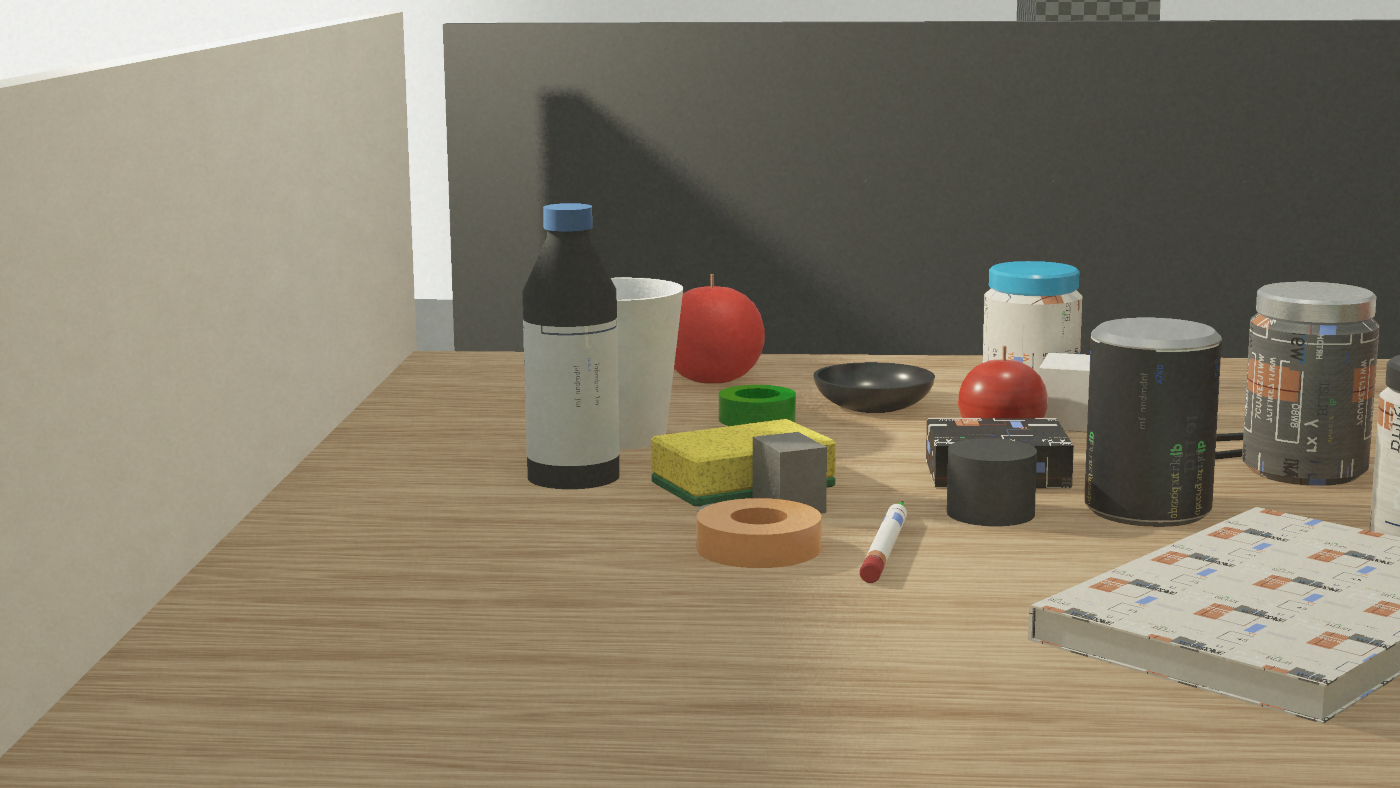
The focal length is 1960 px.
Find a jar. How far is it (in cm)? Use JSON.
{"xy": [1032, 311], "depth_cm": 138.3}
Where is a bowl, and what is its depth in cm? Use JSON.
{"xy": [874, 376], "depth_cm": 145.1}
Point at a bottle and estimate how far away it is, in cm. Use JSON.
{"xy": [570, 358], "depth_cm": 119.4}
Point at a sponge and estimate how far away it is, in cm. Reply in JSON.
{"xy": [719, 460], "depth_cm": 117.4}
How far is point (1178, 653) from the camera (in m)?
0.896
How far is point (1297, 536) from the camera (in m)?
1.051
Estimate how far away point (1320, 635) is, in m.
0.904
